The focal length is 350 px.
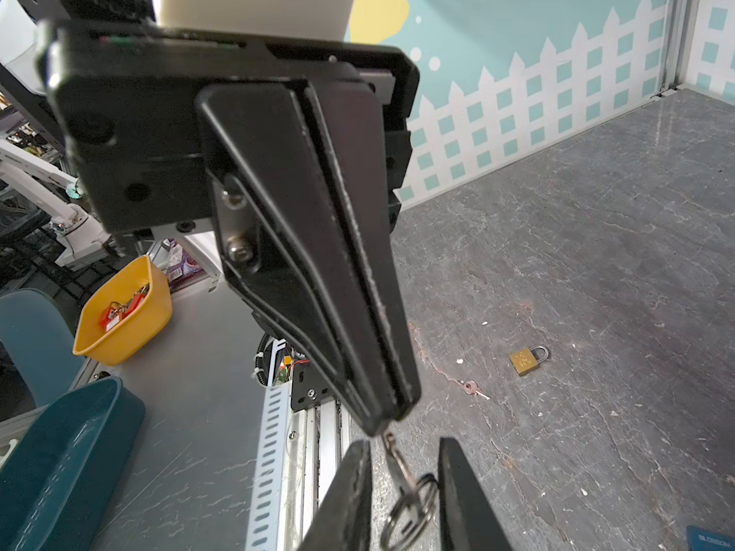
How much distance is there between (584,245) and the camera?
45.5 cm

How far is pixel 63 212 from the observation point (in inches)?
44.38

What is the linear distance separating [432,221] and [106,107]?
0.580 metres

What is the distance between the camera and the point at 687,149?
0.481 m

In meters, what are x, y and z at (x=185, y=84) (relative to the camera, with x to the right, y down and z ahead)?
(-0.040, -0.040, 0.083)

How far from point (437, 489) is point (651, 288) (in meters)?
0.432

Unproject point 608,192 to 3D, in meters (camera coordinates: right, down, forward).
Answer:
(0.372, -0.120, 0.494)

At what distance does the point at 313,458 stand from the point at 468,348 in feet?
0.740

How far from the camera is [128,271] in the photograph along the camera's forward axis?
83.6 centimetres

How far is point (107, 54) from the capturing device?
80mm

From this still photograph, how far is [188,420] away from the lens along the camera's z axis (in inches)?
21.97

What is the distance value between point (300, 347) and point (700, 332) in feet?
1.404

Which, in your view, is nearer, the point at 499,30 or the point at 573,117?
the point at 499,30

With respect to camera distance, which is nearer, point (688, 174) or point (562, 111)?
point (688, 174)

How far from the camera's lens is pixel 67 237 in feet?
3.733

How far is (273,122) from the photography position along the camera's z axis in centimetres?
8.6

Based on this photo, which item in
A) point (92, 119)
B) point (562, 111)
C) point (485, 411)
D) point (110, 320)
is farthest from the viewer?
point (110, 320)

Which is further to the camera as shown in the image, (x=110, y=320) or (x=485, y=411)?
(x=110, y=320)

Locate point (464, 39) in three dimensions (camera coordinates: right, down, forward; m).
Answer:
(0.171, -0.384, 0.579)

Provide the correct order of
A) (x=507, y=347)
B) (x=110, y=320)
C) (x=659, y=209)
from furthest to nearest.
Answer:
(x=110, y=320) > (x=659, y=209) > (x=507, y=347)

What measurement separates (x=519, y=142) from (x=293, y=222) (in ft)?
2.462

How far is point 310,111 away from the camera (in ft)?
0.301

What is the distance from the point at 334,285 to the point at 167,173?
0.057m
